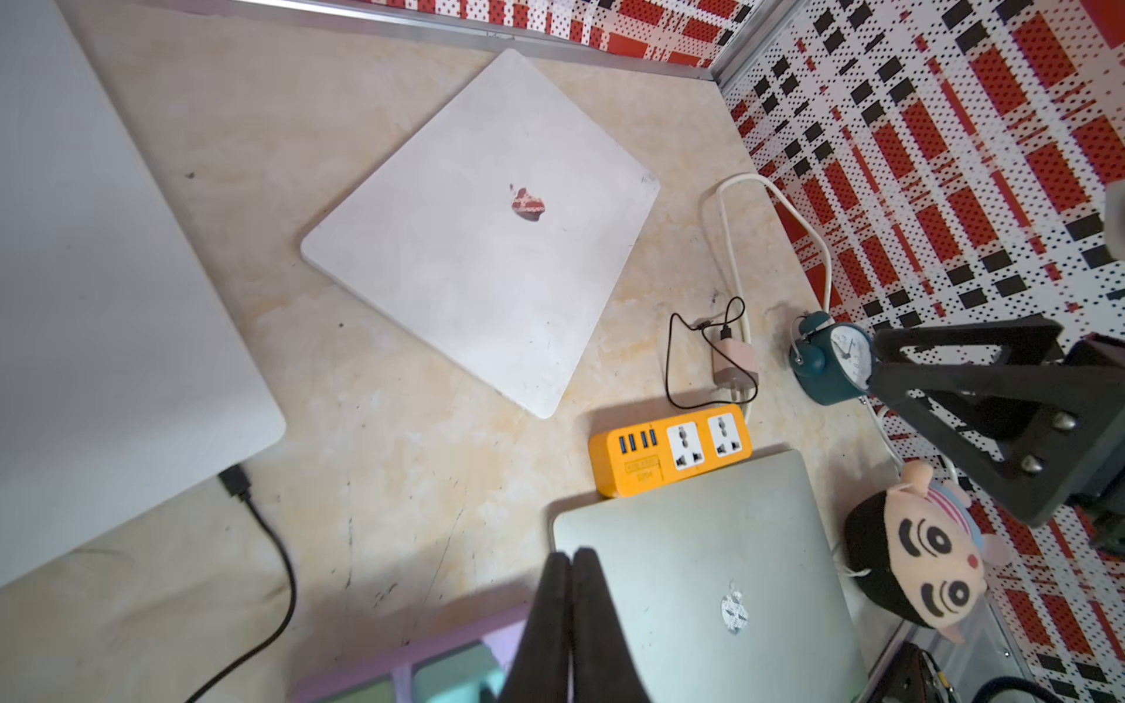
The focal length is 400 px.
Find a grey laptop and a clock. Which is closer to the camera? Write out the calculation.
Grey laptop: at (720, 533), depth ≈ 35.1 cm
Clock: at (829, 352), depth ≈ 44.8 cm
Compare the depths: 35.1 < 44.8
Closer: grey laptop
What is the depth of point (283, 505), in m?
0.234
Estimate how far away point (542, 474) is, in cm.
31.0
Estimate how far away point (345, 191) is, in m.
0.304
